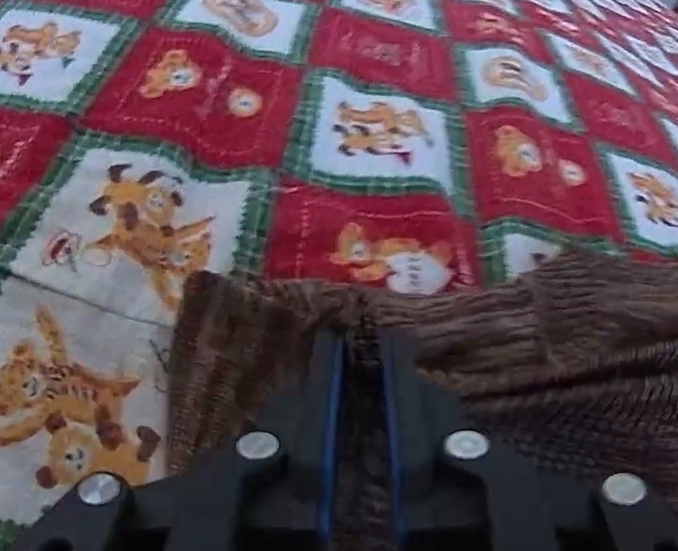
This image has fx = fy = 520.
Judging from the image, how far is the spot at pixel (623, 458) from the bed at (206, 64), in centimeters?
25.4 cm.
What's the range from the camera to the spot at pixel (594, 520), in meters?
0.061 m.
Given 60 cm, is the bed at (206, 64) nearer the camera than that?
Yes.
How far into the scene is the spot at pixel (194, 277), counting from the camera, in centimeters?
14.4 cm.
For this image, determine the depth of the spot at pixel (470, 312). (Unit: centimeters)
17.3 cm.
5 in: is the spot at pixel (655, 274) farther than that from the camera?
Yes.
